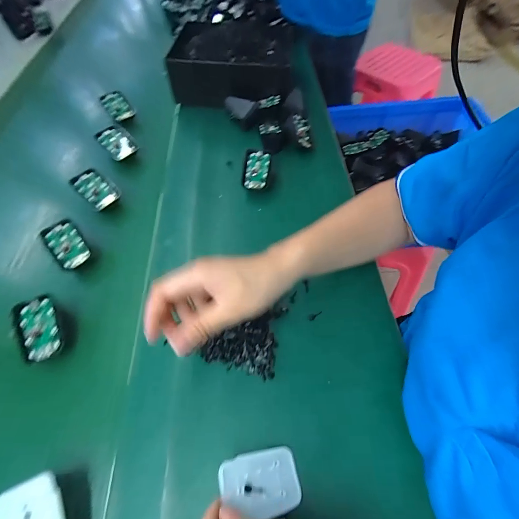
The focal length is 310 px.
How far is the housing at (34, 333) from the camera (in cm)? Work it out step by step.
Edge pixels: (30, 300), (47, 360)
Actual span ≈ 6.9 cm
Span in the image = √((47 − 30)² + (360 − 300)²) = 62 px
Distance = focal length × actual span / span in the image = 310 × 6.9 / 62 = 34.5 cm
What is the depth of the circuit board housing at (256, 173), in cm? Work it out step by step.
Edge pixels: (256, 150), (256, 191)
Actual span ≈ 6.2 cm
Span in the image = 191 − 150 = 41 px
Distance = focal length × actual span / span in the image = 310 × 6.2 / 41 = 46.9 cm
